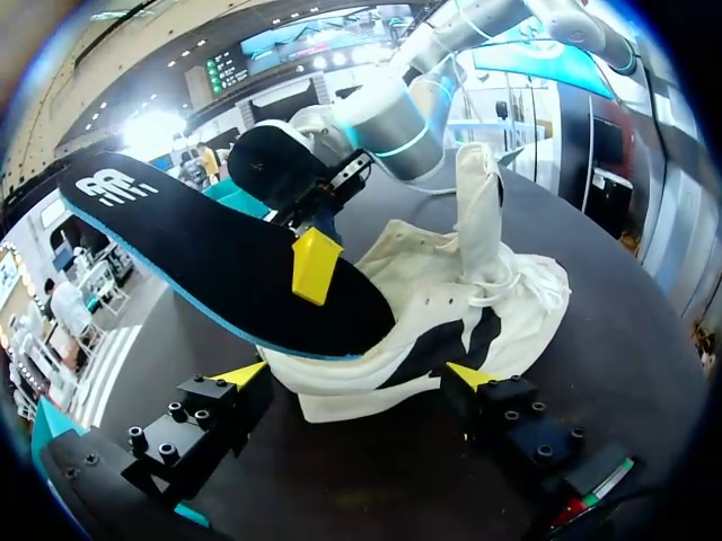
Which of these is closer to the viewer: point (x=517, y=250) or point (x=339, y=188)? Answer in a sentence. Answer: Of point (x=339, y=188) and point (x=517, y=250), the one nearer the lens is point (x=339, y=188).
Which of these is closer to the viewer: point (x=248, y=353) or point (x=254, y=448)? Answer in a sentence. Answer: Of point (x=254, y=448) and point (x=248, y=353), the one nearer the lens is point (x=254, y=448).
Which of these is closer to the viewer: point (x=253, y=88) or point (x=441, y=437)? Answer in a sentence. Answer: Of point (x=441, y=437) and point (x=253, y=88), the one nearer the lens is point (x=441, y=437).
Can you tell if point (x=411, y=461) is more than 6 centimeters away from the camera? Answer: yes
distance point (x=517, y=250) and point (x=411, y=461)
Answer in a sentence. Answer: Point (x=517, y=250) and point (x=411, y=461) are 30.3 centimeters apart.
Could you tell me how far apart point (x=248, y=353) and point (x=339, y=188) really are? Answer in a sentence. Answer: A straight line from point (x=248, y=353) to point (x=339, y=188) would be 21.2 centimeters long.
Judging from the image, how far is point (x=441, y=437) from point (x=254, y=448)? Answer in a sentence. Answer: The real-world distance between point (x=441, y=437) and point (x=254, y=448) is approximately 16.3 centimeters.
